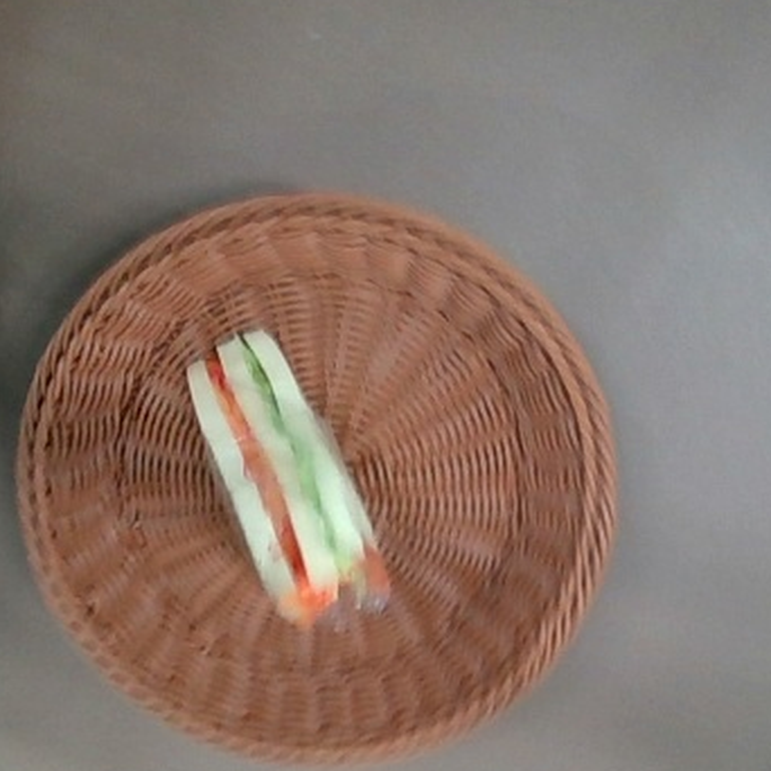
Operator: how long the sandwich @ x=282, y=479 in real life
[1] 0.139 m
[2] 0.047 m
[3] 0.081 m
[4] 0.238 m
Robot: [1] 0.139 m
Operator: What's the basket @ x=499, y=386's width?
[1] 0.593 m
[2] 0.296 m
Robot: [2] 0.296 m
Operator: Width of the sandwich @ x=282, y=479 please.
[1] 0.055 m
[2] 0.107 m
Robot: [1] 0.055 m
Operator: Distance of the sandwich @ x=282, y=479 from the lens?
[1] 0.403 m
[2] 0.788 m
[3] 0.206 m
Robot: [1] 0.403 m
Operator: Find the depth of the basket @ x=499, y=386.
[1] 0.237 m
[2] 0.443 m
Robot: [2] 0.443 m
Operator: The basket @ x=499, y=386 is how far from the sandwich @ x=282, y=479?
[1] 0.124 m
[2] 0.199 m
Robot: [1] 0.124 m
